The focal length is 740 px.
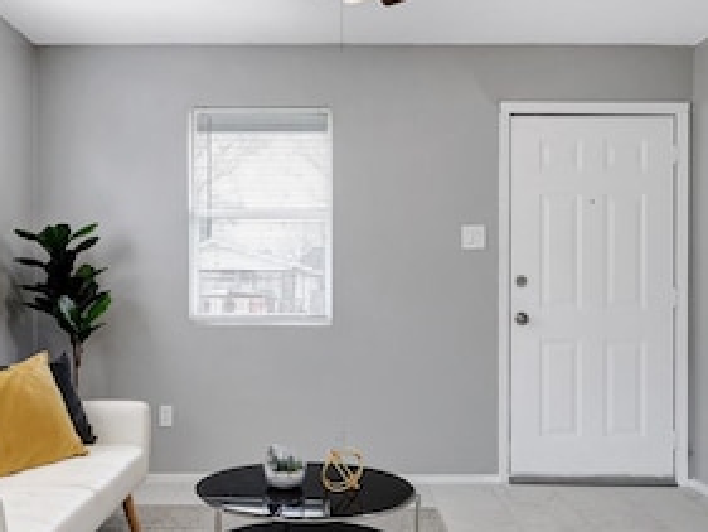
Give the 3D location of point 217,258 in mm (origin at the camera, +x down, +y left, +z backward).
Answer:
(-40, 784, -4224)

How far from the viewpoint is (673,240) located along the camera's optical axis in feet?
14.0

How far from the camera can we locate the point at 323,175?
4.23 m

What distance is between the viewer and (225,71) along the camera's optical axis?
13.8ft

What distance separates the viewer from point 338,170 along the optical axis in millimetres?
4198

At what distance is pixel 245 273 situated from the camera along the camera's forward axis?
13.9 feet

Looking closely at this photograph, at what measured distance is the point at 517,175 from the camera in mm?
4239

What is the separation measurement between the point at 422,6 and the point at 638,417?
255 cm

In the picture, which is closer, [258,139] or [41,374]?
[41,374]

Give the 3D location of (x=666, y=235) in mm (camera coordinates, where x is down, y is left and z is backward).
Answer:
(-167, -1768, -4257)

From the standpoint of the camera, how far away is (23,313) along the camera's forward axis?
156 inches

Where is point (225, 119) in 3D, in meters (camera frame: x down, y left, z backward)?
(-0.83, 0.74, -4.23)

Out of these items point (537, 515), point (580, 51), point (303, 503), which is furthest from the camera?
point (580, 51)

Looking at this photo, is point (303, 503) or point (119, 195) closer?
point (303, 503)

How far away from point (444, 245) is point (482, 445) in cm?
115

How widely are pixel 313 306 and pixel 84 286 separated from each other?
4.10ft

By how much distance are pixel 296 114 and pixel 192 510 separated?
222cm

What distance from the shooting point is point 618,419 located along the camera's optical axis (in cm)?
423

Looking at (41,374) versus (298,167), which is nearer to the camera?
(41,374)

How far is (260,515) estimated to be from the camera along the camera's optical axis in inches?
90.1

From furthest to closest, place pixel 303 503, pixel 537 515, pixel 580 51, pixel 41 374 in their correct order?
pixel 580 51 > pixel 537 515 > pixel 41 374 > pixel 303 503

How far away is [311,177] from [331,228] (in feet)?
1.04

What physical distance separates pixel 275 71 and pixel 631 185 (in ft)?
6.93
